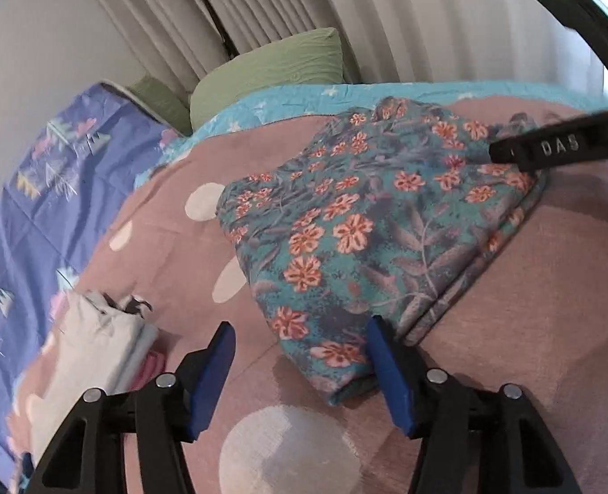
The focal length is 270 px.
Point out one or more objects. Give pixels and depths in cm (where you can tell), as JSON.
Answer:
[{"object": "mauve blanket", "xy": [529, 323], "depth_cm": 7.2}, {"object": "purple patterned cover", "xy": [40, 190]}, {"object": "folded white cloth", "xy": [98, 346], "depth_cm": 18.5}]

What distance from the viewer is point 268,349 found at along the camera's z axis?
130mm

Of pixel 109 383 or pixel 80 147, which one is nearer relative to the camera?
pixel 109 383

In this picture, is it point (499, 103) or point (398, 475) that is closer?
point (398, 475)

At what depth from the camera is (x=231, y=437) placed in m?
0.098

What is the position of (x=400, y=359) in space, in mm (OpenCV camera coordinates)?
(31, 36, 80)

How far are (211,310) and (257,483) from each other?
5.49 inches

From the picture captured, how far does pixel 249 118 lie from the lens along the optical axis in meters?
0.469

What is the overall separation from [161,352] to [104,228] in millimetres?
639

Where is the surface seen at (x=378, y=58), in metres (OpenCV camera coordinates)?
(0.212, -0.542, 0.629)

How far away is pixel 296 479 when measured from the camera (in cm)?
7.4

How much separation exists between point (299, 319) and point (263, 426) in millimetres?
50

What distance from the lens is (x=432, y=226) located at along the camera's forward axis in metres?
0.110

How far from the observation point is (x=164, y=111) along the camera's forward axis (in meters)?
0.833

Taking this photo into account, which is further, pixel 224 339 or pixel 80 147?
pixel 80 147

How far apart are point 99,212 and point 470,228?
856 mm

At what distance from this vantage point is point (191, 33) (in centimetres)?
71.9

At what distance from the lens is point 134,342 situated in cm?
18.0
